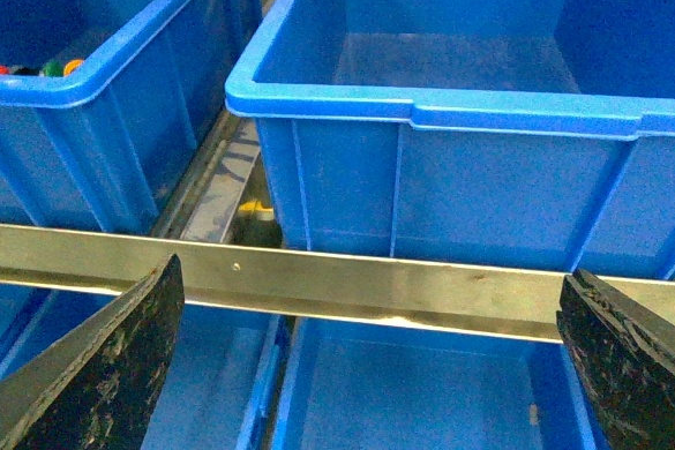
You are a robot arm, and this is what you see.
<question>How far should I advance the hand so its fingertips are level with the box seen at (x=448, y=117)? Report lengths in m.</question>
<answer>0.160 m forward.</answer>
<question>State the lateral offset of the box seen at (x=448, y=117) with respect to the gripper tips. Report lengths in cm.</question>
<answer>Estimate: 5.5 cm to the right.</answer>
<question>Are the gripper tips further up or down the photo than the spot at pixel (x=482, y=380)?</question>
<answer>In the photo, the gripper tips appear further up.</answer>
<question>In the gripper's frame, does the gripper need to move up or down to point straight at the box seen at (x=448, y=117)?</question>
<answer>Move down.</answer>
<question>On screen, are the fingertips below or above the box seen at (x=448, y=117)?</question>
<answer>The fingertips appear below the box seen at (x=448, y=117) in the 2D image.</answer>
